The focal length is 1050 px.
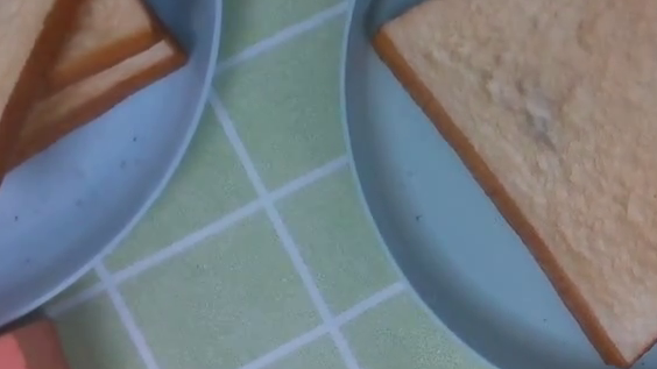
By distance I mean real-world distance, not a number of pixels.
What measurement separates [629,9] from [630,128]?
0.033 meters

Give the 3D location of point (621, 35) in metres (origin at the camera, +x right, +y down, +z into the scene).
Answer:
(0.081, -0.041, 0.285)

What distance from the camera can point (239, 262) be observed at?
0.300m

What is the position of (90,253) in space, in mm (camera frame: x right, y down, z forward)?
(-61, 17, 281)

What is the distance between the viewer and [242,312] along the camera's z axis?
300 millimetres

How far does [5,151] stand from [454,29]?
118 millimetres

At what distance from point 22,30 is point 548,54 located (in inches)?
5.31

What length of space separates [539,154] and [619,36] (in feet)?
0.132

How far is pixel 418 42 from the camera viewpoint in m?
0.283

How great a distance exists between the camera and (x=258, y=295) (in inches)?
11.80

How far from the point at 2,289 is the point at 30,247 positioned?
0.043 ft

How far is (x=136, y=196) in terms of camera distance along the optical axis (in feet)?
0.941

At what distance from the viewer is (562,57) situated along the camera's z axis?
0.933 ft

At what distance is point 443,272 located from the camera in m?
0.296

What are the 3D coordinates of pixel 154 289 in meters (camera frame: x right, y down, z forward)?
(-0.048, 0.029, 0.299)

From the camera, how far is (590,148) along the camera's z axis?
11.18 inches

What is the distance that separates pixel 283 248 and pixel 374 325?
34 millimetres

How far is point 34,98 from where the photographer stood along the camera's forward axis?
0.257m
